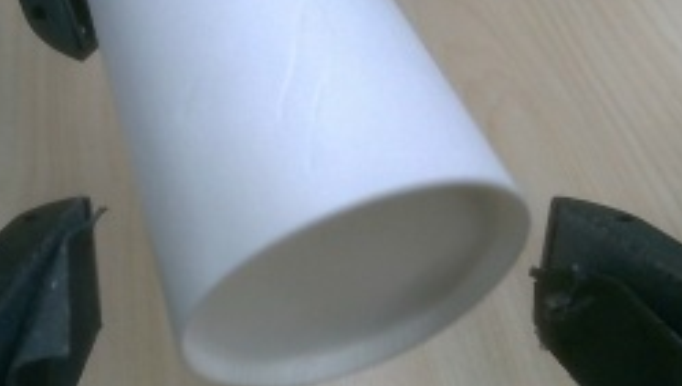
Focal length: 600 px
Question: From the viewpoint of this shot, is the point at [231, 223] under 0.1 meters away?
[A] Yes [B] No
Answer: A

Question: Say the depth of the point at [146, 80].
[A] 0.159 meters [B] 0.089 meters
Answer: B

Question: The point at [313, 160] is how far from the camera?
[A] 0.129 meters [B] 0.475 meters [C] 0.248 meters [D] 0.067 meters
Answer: D

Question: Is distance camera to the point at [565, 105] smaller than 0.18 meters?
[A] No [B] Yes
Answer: A

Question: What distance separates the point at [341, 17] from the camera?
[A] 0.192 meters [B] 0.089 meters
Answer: B

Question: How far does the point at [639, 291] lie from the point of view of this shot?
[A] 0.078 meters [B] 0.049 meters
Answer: A

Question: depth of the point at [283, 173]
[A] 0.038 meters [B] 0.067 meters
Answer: B

